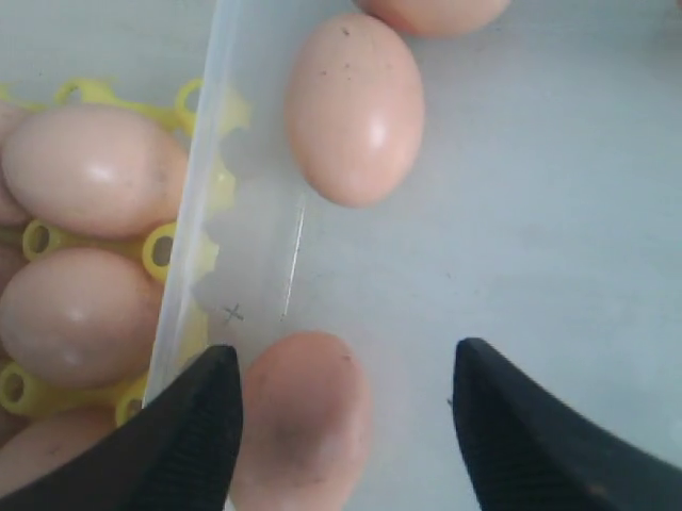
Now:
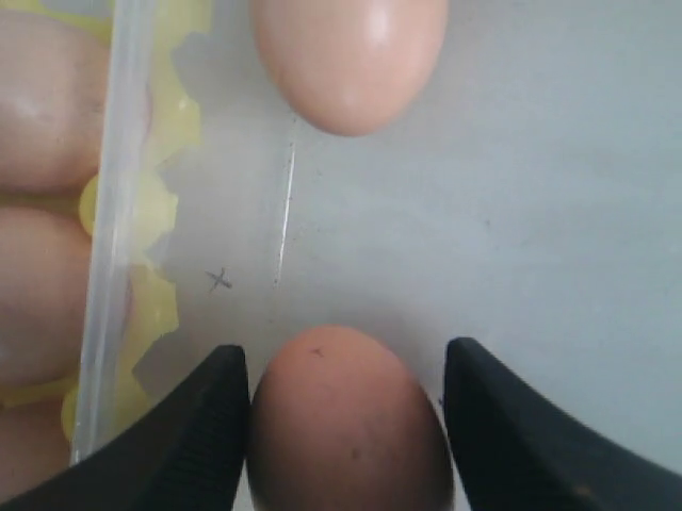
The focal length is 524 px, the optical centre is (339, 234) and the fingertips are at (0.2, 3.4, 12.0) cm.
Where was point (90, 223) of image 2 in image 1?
[150, 262]
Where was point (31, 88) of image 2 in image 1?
[120, 162]
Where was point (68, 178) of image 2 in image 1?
[136, 229]
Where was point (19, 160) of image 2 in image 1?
[104, 213]
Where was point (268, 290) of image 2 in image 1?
[276, 322]
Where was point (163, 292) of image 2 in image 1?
[199, 319]
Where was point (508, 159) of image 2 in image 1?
[468, 232]
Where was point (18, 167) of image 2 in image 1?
[103, 219]
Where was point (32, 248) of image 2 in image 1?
[111, 280]
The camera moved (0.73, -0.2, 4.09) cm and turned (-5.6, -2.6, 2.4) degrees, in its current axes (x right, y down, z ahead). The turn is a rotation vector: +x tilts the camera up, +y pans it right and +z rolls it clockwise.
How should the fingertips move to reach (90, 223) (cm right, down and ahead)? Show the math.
In image 1: (150, 262)
Lens distortion: small
Without the rotation = (150, 262) rotated by (5.6, 2.6, -2.4) degrees = (177, 218)
Disparity in x = 177 - 90 = 87 px
Pixels from centre = 177 - 339 = -162 px
Depth = (focal length · move right - pixels from centre · move ahead) / disparity = (524 · 0.73 - (-162) · 4.09) / 87 = (382.52 - (-662.58)) / 87 = 1045.1 / 87 = 12.0 cm
Right of the camera = (x - centre x) · depth / focal length = (90 - 339) · 12.0 / 524 = -5.7 cm
Down from the camera = (y - centre y) · depth / focal length = (223 - 234) · 12.0 / 524 = -0.3 cm
From the fingertips = (right, down, depth) - fingertips = (-5.7, -0.3, 12.0) - (0.2, 3.4, 12.0) = (-5.9, -3.7, 0.0) cm
Would the fingertips close on that exact spot? no
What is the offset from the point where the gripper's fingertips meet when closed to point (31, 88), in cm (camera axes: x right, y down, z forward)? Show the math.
In image 1: (120, 162)
Lens distortion: small
Without the rotation = (120, 162) rotated by (5.6, 2.6, -2.4) degrees = (140, 120)
Disparity in x = 140 - 31 = 109 px
Pixels from centre = 140 - 339 = -199 px
Depth = (focal length · move right - pixels from centre · move ahead) / disparity = (524 · 0.73 - (-199) · 4.09) / 109 = (382.52 - (-813.91)) / 109 = 1196.43 / 109 = 11.0 cm
Right of the camera = (x - centre x) · depth / focal length = (31 - 339) · 11.0 / 524 = -6.5 cm
Down from the camera = (y - centre y) · depth / focal length = (88 - 234) · 11.0 / 524 = -3.1 cm
From the fingertips = (right, down, depth) - fingertips = (-6.5, -3.1, 11.0) - (0.2, 3.4, 12.0) = (-6.7, -6.5, -1.0) cm
Would the fingertips close on that exact spot? no
